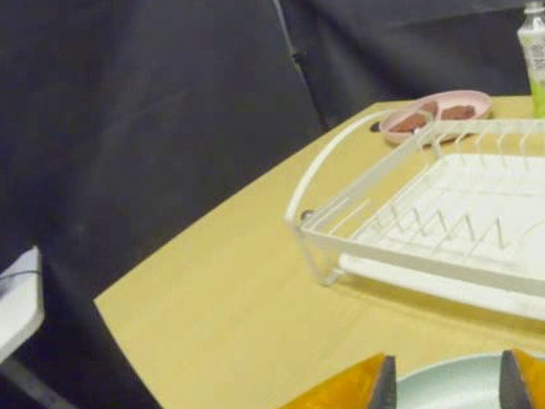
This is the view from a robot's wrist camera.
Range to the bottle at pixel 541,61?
439 millimeters.

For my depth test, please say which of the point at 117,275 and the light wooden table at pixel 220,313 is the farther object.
The point at 117,275.

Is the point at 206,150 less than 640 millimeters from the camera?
No.

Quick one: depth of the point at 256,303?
416 millimeters.

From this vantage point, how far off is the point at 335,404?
109 millimeters.

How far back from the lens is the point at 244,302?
427 millimeters.

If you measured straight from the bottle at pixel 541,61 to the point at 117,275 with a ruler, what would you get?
954 millimeters.

